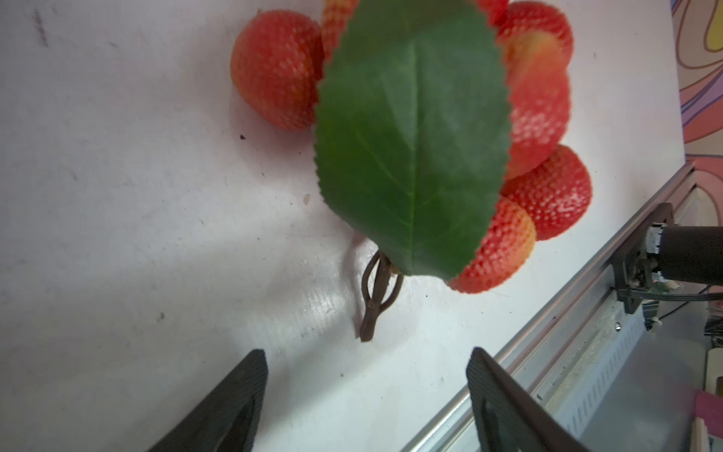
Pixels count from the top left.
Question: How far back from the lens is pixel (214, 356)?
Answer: around 100 mm

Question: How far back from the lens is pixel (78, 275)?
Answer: around 82 mm

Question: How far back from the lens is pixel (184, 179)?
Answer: around 95 mm

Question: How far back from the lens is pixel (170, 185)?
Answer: around 93 mm

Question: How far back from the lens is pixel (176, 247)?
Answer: around 94 mm

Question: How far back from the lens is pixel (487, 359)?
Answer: around 85 mm

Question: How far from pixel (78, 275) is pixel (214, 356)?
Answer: around 51 mm

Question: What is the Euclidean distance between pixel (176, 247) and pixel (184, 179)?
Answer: around 24 mm

